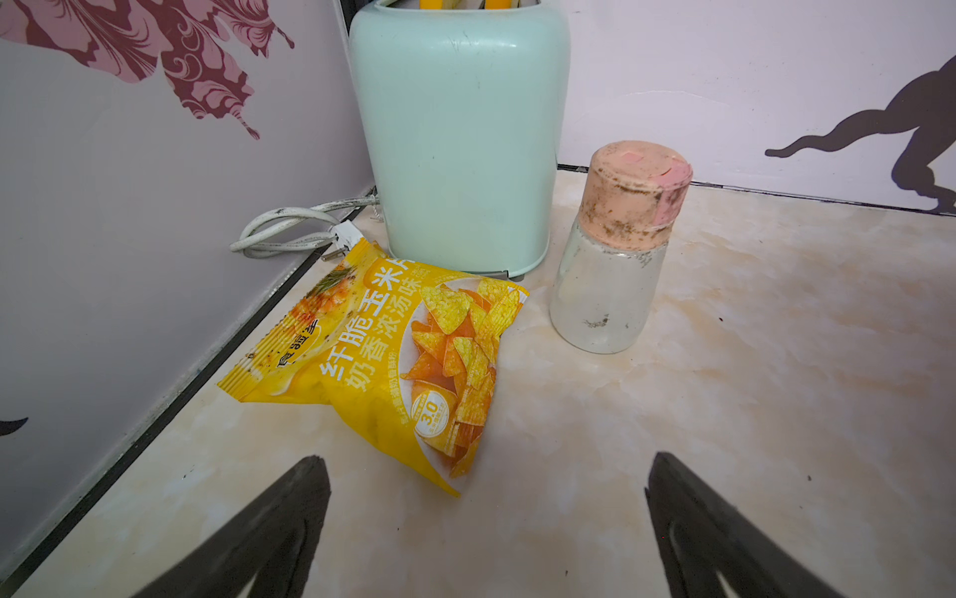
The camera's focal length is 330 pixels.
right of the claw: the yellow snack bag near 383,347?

No.

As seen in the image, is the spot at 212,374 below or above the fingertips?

Above.

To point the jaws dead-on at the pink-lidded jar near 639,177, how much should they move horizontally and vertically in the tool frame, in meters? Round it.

Right by 0.07 m and up by 0.06 m.

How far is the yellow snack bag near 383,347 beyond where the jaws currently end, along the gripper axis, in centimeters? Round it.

8 cm.

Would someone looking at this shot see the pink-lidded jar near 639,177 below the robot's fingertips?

No.

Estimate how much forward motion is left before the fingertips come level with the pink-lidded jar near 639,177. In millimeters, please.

96 mm.

